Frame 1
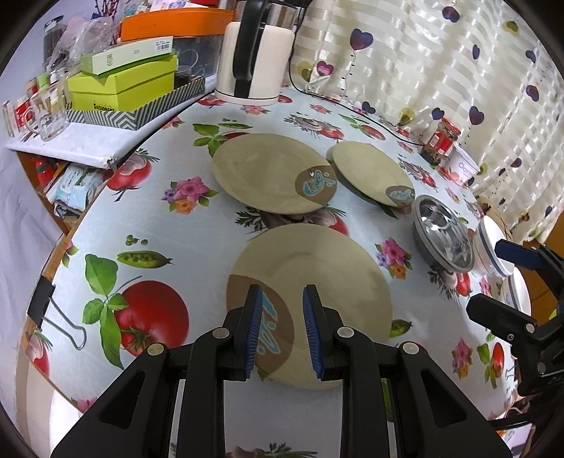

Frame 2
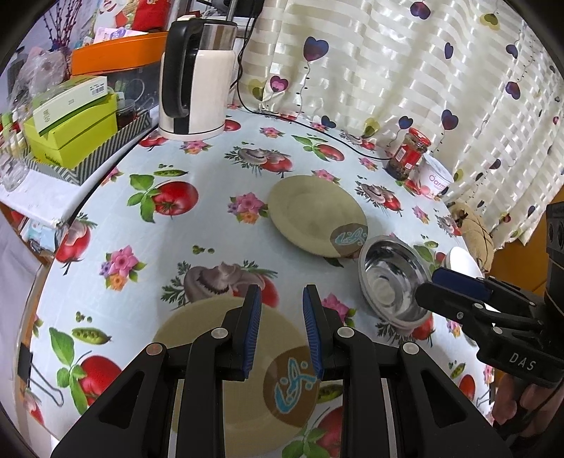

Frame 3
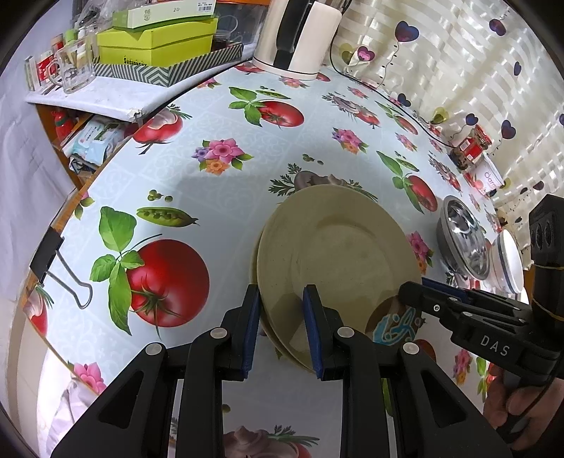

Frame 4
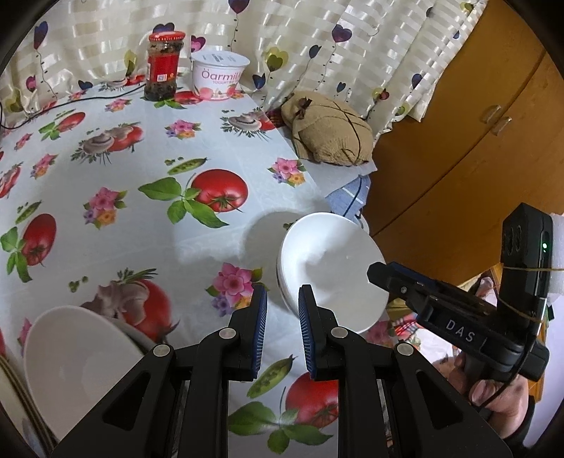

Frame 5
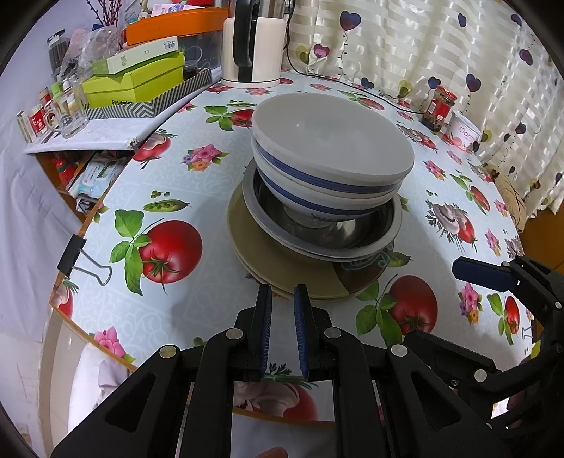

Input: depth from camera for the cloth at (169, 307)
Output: Roughly 15.7 cm.
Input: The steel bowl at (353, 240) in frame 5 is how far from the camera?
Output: 17.7 cm.
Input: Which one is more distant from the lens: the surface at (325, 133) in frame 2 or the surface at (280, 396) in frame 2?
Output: Farther: the surface at (325, 133) in frame 2
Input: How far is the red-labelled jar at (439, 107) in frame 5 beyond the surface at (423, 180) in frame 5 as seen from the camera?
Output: Estimated 9.0 cm.
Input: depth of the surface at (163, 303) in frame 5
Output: 15.7 cm, roughly.
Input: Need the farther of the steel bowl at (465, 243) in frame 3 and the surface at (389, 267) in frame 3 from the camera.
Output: The steel bowl at (465, 243) in frame 3.
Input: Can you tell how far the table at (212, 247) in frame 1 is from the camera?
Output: It's about 18.9 cm away.
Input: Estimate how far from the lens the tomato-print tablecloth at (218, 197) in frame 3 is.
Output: Somewhere near 18.3 cm.
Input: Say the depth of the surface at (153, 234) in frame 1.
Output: It's 18.1 cm away.
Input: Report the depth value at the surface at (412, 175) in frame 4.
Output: Maybe 73.1 cm.
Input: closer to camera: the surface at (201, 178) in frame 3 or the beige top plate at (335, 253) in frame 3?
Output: Looks like the beige top plate at (335, 253) in frame 3.
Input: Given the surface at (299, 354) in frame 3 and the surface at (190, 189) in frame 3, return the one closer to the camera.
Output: The surface at (299, 354) in frame 3, I think.
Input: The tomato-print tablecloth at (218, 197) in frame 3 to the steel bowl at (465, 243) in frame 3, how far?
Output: ~35.5 cm
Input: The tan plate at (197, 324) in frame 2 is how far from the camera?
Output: About 16.8 cm from the camera.
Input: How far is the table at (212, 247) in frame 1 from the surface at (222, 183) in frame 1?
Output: I'd say 6.7 cm.
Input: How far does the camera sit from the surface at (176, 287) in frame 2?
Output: The surface at (176, 287) in frame 2 sits about 20.2 cm away.
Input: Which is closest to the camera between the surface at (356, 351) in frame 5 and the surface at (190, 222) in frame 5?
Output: That would be the surface at (356, 351) in frame 5.
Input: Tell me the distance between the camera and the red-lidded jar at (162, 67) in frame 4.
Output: 24.0 cm from the camera.
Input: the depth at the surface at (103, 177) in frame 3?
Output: I'd estimate 15.8 cm.
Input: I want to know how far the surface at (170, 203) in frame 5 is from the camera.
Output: Its depth is about 21.2 cm.
